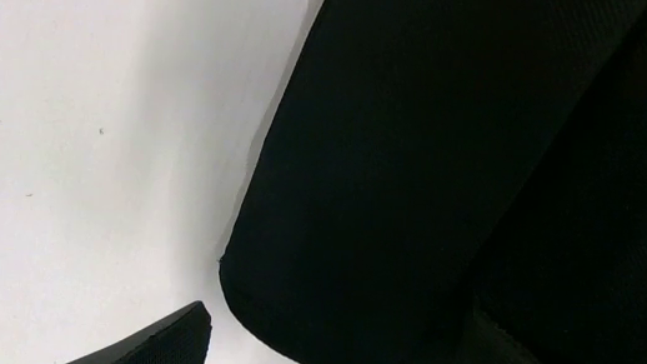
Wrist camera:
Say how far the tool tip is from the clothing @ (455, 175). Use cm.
5.5

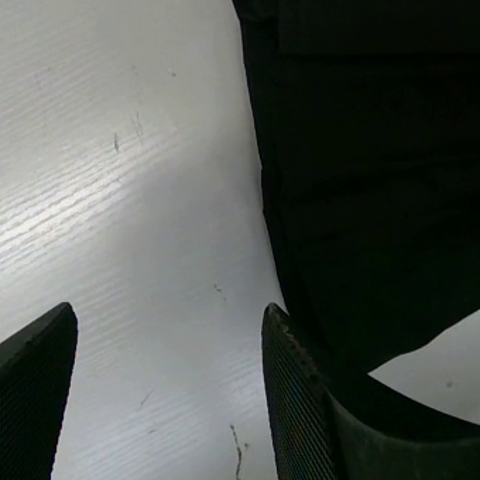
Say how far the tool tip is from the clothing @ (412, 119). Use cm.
21.9

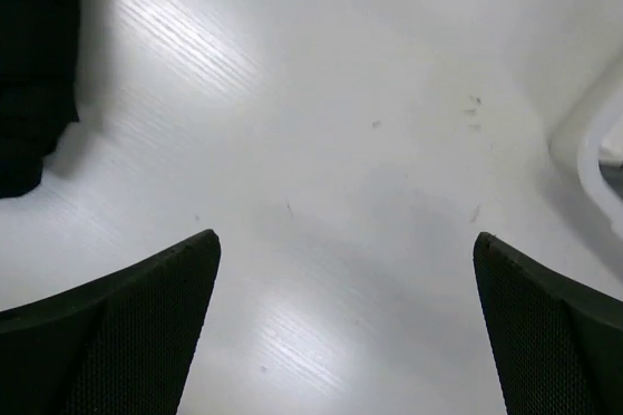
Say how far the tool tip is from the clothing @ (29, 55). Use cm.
25.2

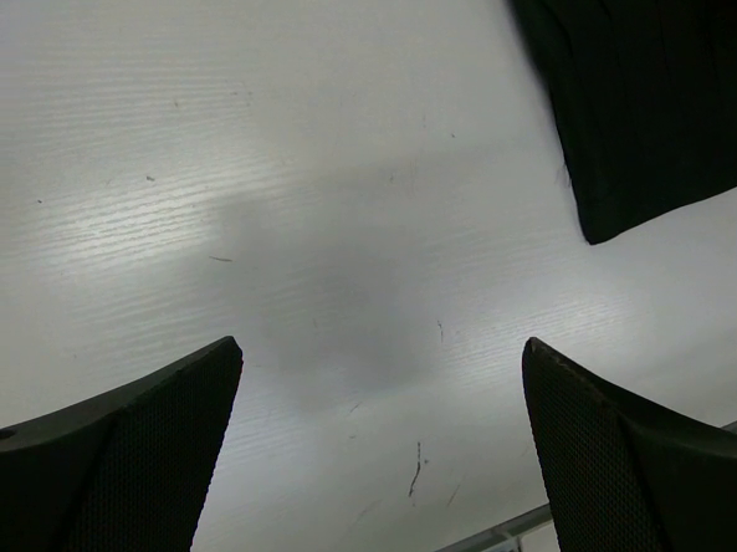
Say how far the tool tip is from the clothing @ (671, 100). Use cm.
31.9

